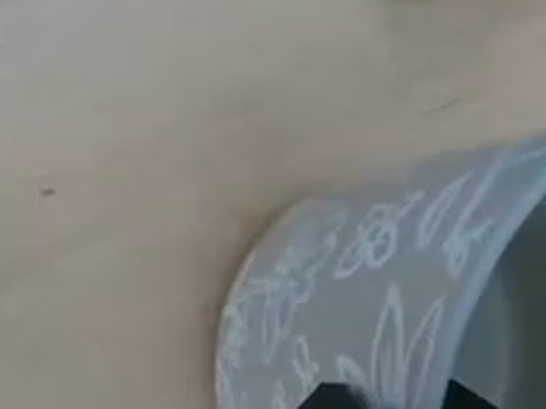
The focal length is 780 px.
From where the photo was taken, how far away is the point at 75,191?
0.166 metres

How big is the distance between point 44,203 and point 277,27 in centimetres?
6.9

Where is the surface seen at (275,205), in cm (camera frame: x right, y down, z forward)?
(0.1, 0.1, 18.8)

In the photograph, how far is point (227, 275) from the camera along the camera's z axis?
18.2 centimetres

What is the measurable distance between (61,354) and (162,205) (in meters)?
0.039

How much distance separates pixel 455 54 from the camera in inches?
8.44

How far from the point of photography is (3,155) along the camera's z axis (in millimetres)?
159

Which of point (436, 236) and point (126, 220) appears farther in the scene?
point (126, 220)

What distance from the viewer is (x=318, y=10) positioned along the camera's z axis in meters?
0.194

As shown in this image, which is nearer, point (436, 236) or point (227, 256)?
point (436, 236)

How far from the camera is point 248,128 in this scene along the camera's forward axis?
0.607 feet

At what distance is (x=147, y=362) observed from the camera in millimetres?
172

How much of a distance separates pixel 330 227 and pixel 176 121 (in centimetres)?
5.8

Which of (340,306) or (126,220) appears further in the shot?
(126,220)

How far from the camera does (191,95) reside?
0.585 feet

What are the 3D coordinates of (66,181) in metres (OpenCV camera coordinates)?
(-0.043, -0.004, 0.165)

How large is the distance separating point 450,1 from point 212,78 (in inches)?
2.92

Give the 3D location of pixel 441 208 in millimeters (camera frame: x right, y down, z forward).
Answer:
(22, 1, 103)

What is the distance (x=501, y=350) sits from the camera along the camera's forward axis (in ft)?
0.609

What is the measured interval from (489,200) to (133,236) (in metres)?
0.095

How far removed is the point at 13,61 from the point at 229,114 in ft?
0.158
